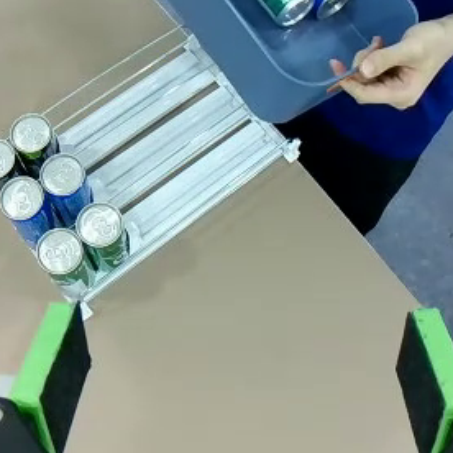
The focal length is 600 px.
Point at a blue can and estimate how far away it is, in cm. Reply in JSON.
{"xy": [68, 194], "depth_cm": 68.0}
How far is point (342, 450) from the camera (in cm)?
66.8
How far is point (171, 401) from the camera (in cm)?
70.7
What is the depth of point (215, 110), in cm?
86.7
